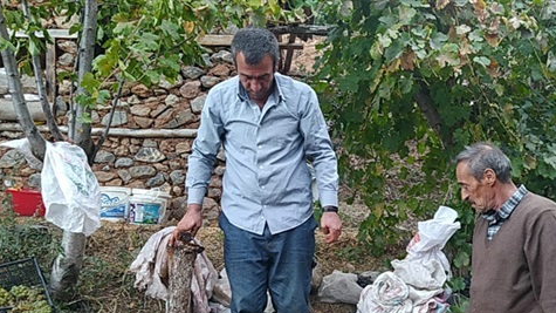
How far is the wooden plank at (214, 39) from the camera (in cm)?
694.1
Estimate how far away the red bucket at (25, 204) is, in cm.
664.1
